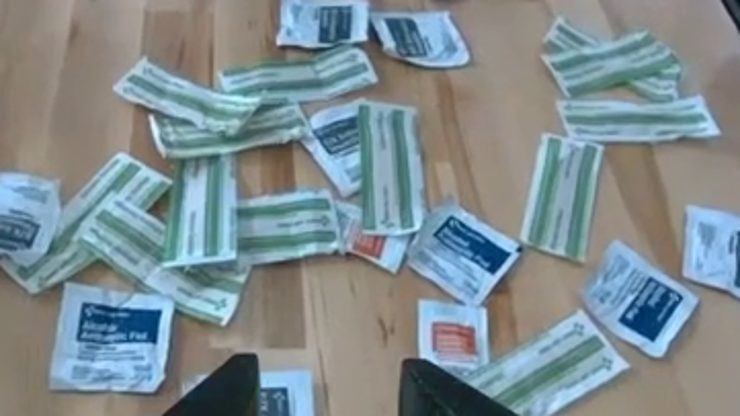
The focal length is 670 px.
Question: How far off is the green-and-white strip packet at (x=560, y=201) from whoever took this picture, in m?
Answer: 0.357

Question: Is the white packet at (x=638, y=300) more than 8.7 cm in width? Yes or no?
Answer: no

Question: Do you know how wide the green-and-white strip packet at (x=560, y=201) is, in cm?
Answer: 3.5

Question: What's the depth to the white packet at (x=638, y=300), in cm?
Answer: 32.9

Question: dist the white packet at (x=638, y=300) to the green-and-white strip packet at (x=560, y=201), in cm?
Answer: 6.5

